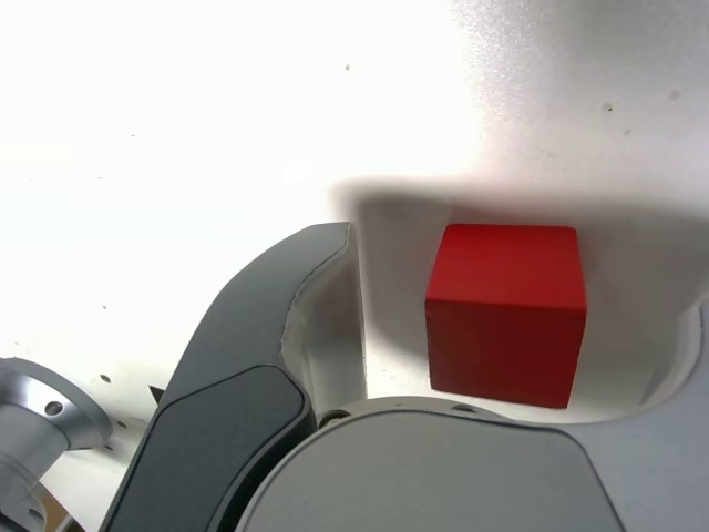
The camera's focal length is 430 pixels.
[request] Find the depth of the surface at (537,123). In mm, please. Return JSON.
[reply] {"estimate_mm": 119}
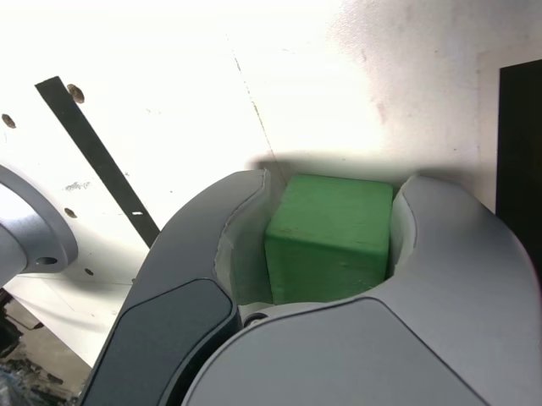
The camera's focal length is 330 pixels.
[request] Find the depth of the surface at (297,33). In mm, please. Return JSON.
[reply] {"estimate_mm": 107}
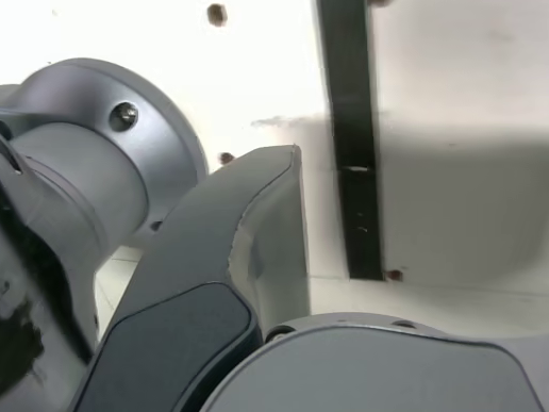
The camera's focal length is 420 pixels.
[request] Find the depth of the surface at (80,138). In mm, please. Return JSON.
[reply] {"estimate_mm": 179}
